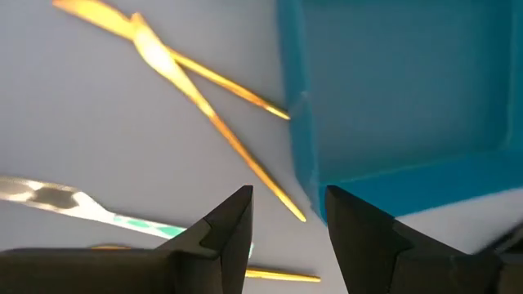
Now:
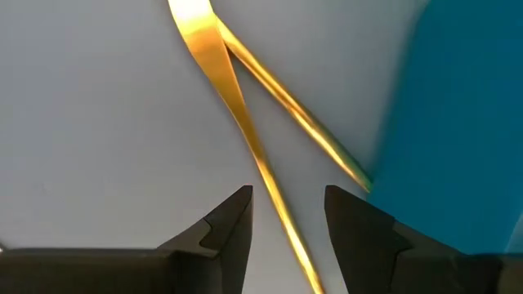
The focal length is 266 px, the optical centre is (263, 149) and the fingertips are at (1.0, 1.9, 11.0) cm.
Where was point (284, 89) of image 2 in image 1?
[226, 80]
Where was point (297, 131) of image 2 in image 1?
[244, 103]
